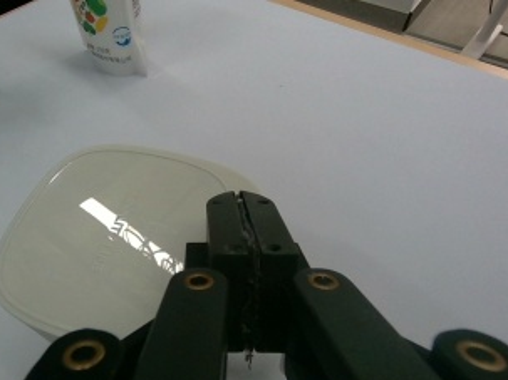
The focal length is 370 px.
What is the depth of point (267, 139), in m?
0.300
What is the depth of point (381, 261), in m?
0.232
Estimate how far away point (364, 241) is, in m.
0.241
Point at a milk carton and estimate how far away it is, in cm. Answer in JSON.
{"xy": [106, 32], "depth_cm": 33.2}
